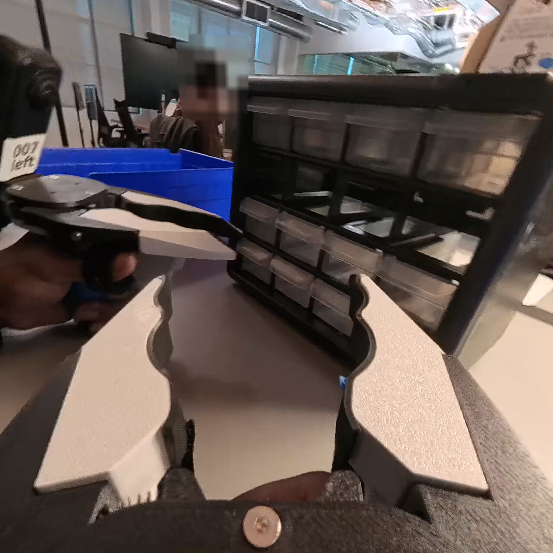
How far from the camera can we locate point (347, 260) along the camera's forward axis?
26.5 centimetres

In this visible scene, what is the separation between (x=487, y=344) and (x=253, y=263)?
0.798ft

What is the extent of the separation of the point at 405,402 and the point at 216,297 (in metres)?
0.306

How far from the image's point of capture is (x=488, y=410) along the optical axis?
0.247ft

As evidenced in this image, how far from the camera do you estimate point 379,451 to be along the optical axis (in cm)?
6.4

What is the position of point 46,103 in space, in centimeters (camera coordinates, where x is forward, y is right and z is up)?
(21.4, -15.0, 11.1)

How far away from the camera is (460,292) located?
0.650 ft

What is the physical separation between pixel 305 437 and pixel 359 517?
0.579ft

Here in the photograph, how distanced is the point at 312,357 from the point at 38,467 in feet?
0.824

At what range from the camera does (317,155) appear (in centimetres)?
28.2

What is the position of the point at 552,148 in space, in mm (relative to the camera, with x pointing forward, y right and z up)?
(162, 128, 58)

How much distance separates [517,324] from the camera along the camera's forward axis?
400 mm

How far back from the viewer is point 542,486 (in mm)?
60

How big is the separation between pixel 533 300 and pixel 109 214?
21.08 inches

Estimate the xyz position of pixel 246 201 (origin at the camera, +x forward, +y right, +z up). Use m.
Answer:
(0.357, -0.033, 0.079)

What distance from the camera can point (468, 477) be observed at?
0.198 ft

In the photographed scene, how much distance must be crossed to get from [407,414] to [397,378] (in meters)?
0.012

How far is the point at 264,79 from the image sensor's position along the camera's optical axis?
299mm
